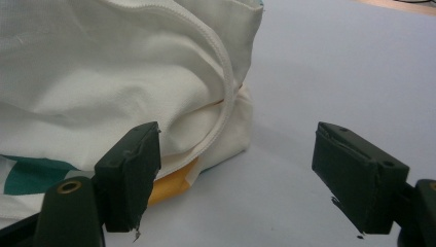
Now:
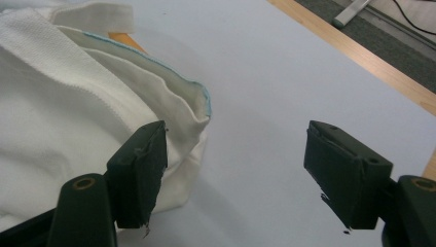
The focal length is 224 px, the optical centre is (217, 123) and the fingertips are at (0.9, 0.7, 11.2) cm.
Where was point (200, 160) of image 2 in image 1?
[251, 101]
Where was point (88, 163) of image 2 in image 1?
[166, 91]
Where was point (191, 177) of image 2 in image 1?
[248, 118]
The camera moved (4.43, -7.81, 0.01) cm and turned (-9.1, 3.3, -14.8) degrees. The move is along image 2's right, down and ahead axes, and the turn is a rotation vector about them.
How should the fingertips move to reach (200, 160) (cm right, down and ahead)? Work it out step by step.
Match in image 1: (251, 101)
Lens distortion: small
With the camera's turn undone = (251, 101) rotated by (9.1, -3.3, 14.8) degrees = (248, 73)
Shift in y = 73 - 160 = -87 px
Pixels from centre = 73 - 123 = -50 px
Depth = (focal length * move down - pixels from centre * move ahead) / shift = (224 * (-7.81) - (-50) * 0.01) / (-87) = (-1749.44 - (-0.5)) / (-87) = -1748.94 / (-87) = 20.1 cm
Right of the camera = (x - centre x) * depth / focal length = (200 - 217) * 20.1 / 224 = -1.5 cm
Down from the camera = (y - centre y) * depth / focal length = (160 - 123) * 20.1 / 224 = 3.3 cm
Offset = (right, down, depth) - fingertips = (-1.5, 3.3, 20.1) - (0.9, 0.7, 11.2) = (-2.4, 2.6, 8.9) cm
Between the fingers? no
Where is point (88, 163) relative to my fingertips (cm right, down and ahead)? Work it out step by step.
Match in image 1: (166, 91)
Lens distortion: small
With the camera's turn undone = (166, 91) rotated by (9.1, -3.3, 14.8) degrees = (165, 39)
Shift in y = 39 - 163 = -124 px
Pixels from centre = 39 - 123 = -84 px
Depth = (focal length * move down - pixels from centre * move ahead) / shift = (224 * (-7.81) - (-84) * 0.01) / (-124) = (-1749.44 - (-0.84)) / (-124) = -1748.6 / (-124) = 14.1 cm
Right of the camera = (x - centre x) * depth / focal length = (88 - 217) * 14.1 / 224 = -8.1 cm
Down from the camera = (y - centre y) * depth / focal length = (163 - 123) * 14.1 / 224 = 2.5 cm
Offset = (right, down, depth) - fingertips = (-8.1, 2.5, 14.1) - (0.9, 0.7, 11.2) = (-9.0, 1.8, 2.9) cm
Between the fingers? no
